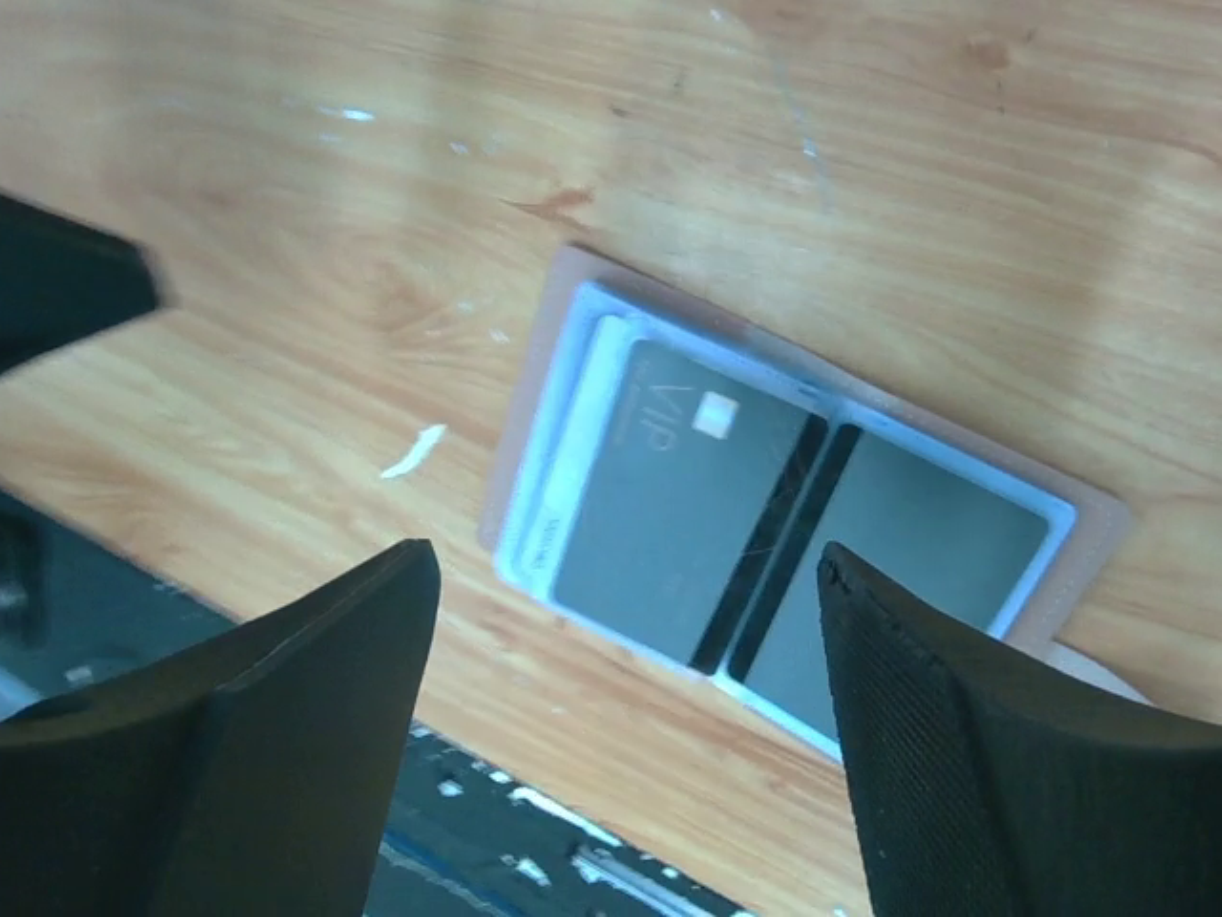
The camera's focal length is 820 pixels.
The grey credit card marked VIP at (701, 438) measures 47 mm across.
The camera depth at the grey credit card marked VIP at (701, 438) is 212 mm.
